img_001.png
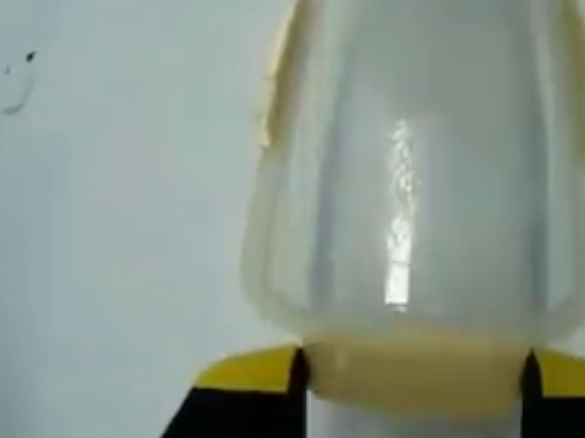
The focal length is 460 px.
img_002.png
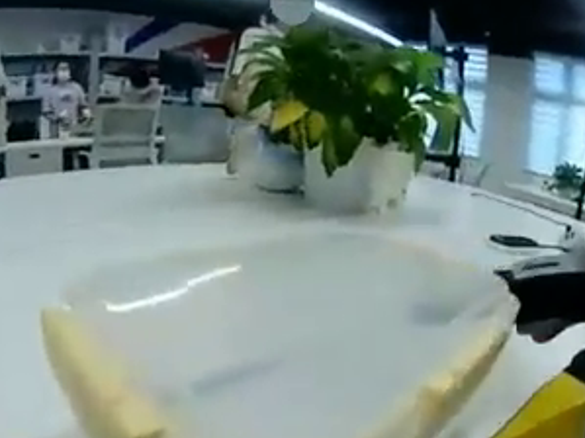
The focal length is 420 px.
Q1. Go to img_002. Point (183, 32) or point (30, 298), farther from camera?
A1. Point (183, 32).

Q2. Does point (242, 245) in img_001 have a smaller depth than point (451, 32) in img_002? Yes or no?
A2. Yes.

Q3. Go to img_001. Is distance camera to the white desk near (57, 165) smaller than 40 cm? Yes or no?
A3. Yes.

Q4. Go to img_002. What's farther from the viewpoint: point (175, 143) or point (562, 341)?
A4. Point (175, 143).

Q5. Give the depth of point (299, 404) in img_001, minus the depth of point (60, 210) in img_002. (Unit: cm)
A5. -42.7 cm.

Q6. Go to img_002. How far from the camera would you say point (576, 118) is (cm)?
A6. 436.2 cm.

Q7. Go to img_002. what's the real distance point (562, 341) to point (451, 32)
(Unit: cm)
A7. 600.5 cm.

